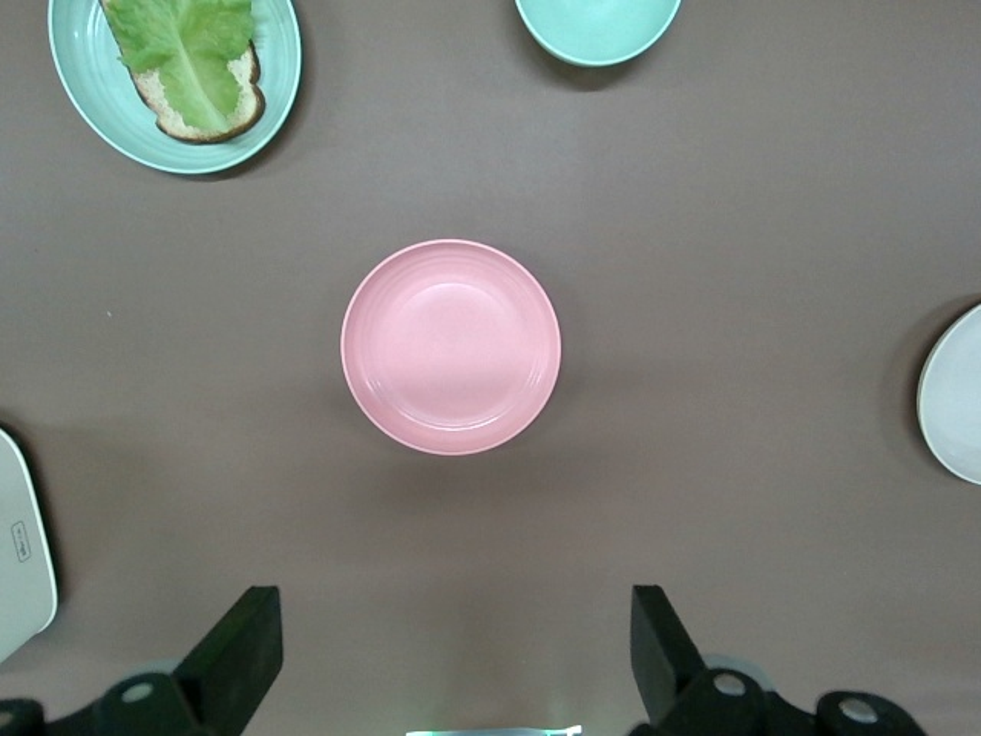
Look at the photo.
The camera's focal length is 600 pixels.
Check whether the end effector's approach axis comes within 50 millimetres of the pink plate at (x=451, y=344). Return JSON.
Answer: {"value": false}
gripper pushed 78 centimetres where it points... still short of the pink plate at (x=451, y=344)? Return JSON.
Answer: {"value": false}
